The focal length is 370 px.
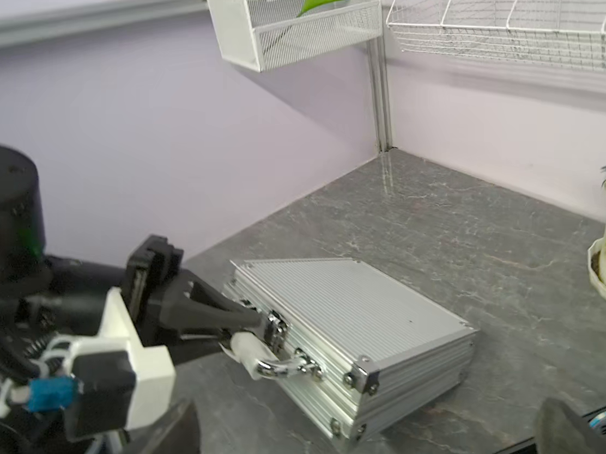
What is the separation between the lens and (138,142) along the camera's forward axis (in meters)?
0.67

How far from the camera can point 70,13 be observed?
1.803 feet

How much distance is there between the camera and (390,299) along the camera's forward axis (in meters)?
0.42

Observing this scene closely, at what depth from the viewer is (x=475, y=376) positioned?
1.340 feet

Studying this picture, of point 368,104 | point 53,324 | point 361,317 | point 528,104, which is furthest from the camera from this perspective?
point 368,104

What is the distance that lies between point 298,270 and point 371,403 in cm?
17.5

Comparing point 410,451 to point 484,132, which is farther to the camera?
point 484,132

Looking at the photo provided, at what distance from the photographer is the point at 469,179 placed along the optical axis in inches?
29.43

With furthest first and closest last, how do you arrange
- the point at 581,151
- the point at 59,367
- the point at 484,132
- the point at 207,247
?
the point at 207,247 > the point at 484,132 > the point at 581,151 > the point at 59,367

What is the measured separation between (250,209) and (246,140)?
5.47 inches

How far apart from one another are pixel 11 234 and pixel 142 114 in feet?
1.55

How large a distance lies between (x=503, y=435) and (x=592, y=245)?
0.32 m

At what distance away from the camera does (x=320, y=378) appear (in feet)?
1.00

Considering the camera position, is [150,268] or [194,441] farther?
[150,268]

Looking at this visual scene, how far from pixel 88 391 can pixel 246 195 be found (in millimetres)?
612

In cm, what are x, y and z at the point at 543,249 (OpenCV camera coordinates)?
(39.0, 3.4, 53.9)

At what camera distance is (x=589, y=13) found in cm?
45.8

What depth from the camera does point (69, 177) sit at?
64.0cm

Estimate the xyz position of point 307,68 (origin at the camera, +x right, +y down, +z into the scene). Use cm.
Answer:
(1.4, -31.8, 78.4)

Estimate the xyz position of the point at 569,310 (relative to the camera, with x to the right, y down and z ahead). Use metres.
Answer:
(0.356, 0.105, 0.440)

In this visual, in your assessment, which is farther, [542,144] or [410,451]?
[542,144]

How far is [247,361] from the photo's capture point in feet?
0.97

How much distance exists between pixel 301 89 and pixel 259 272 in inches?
20.27
